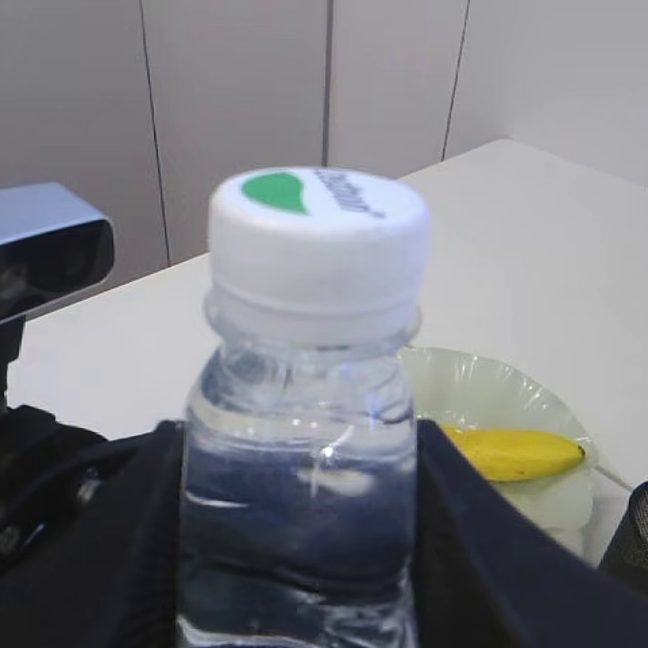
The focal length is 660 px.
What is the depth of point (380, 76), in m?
1.396
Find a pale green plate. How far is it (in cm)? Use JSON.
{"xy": [500, 392], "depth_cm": 62.1}
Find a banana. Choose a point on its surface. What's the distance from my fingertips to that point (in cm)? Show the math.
Where the fingertips would meet: at (292, 437), depth ≈ 12.1 cm
Banana: at (513, 451), depth ≈ 55.1 cm
Ahead = object depth − fingertip depth = 55.1 − 12.1 = 43.0 cm
Right of the fingertips ≈ 17.9 cm
Down from the fingertips ≈ 10.2 cm
Total distance = √(ahead² + right² + down²) = √(43.0² + 17.9² + 10.2²) = 47.7 cm
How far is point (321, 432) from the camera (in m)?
0.114
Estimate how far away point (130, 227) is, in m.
1.453
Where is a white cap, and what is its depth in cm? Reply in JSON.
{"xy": [317, 236], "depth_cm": 10.5}
